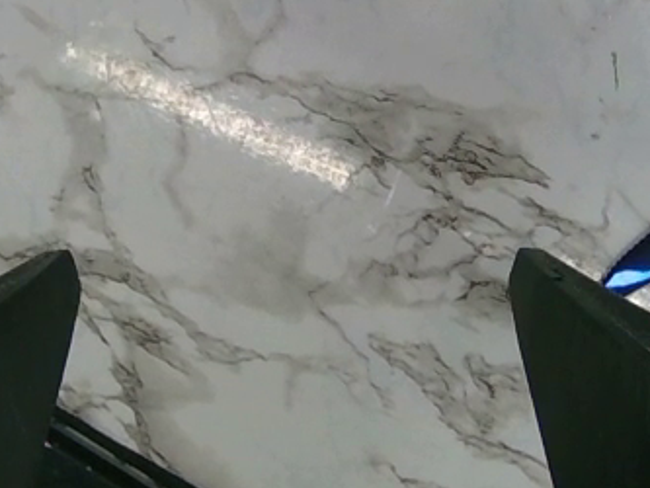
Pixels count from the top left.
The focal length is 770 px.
If you measured from the camera, would the point at (x=385, y=125) or the point at (x=375, y=481) be closer?

the point at (x=385, y=125)

If you measured from the camera, would the point at (x=578, y=473) or the point at (x=272, y=379) be closer?

the point at (x=578, y=473)

If you measured from the camera, would the point at (x=410, y=36) or the point at (x=549, y=422) be closer?

the point at (x=549, y=422)

Can you tell how far the point at (x=118, y=112) is from the camera?

0.341 meters

Find the real distance, not the image one, between the point at (x=385, y=125) and the point at (x=578, y=473).

0.205 meters

Taking depth into account, what's the distance between the point at (x=272, y=379) and the point at (x=410, y=36)?

0.165 meters

